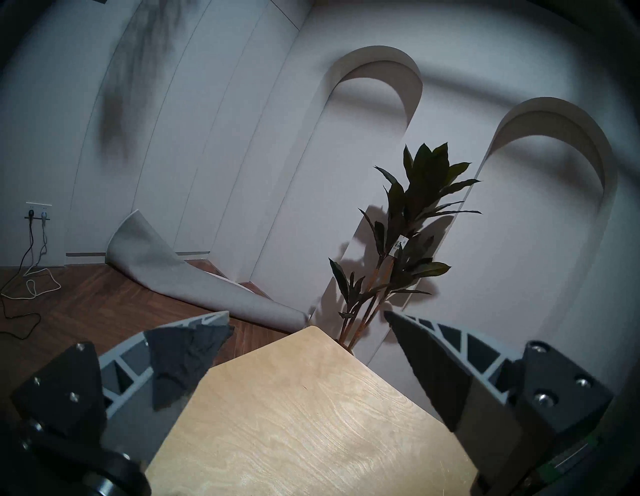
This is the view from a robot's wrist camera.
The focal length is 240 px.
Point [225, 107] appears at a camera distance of 1.68 metres.
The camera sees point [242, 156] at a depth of 2.04 metres.
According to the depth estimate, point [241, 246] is 2.11 metres from the camera.
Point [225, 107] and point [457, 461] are 2.16 metres apart.
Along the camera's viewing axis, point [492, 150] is 1.37 metres out.
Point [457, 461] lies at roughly 0.37 metres from the camera.
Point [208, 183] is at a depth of 1.91 metres.
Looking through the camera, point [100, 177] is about 1.24 metres away.
